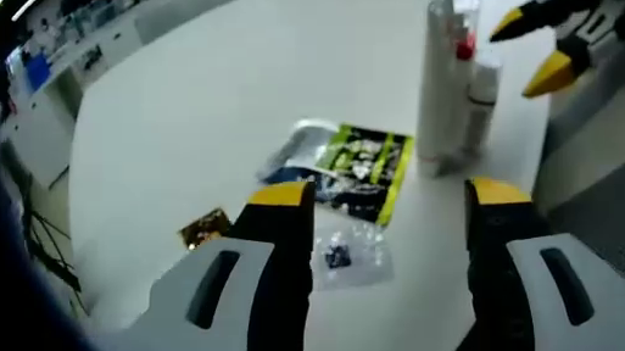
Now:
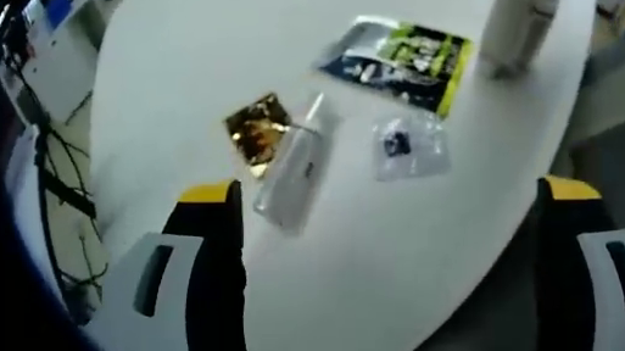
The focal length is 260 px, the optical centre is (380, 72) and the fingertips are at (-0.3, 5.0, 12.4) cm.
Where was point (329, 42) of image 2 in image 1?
[271, 151]
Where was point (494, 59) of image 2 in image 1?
[431, 158]
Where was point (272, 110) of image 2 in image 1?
[220, 224]
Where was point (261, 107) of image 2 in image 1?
[210, 221]
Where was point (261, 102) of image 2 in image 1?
[210, 216]
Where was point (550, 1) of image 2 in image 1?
[488, 86]
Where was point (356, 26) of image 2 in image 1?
[297, 131]
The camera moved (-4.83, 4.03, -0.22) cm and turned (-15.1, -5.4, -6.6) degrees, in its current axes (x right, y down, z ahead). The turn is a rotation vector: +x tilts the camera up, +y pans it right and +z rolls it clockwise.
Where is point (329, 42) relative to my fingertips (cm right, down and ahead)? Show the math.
Same point in image 1: (271, 151)
Lens distortion: too large to triangulate
Depth ≈ 31.9 cm
Right of the camera ≈ -6.4 cm
Down from the camera ≈ -3.8 cm
From the fingertips = (right, down, depth) − fingertips = (-6.4, -3.8, 31.9) − (-0.3, 5.0, 12.4) = (-6.1, -8.8, 19.5) cm
Between the fingers? no
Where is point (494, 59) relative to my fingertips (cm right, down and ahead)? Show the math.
Same point in image 1: (431, 158)
Lens distortion: too large to triangulate
Depth ≈ 24.4 cm
Right of the camera ≈ 11.4 cm
Down from the camera ≈ -1.3 cm
From the fingertips = (right, down, depth) − fingertips = (11.4, -1.3, 24.4) − (-0.3, 5.0, 12.4) = (11.7, -6.3, 12.0) cm
Between the fingers? no
